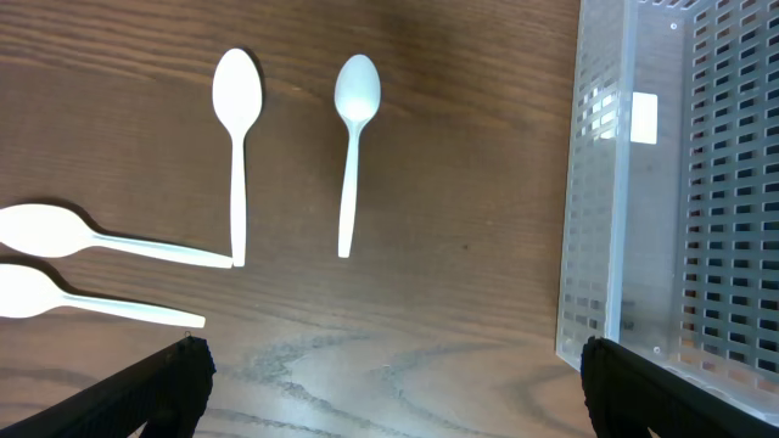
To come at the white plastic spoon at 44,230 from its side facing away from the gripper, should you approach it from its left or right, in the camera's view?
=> left
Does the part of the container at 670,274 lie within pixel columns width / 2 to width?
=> yes
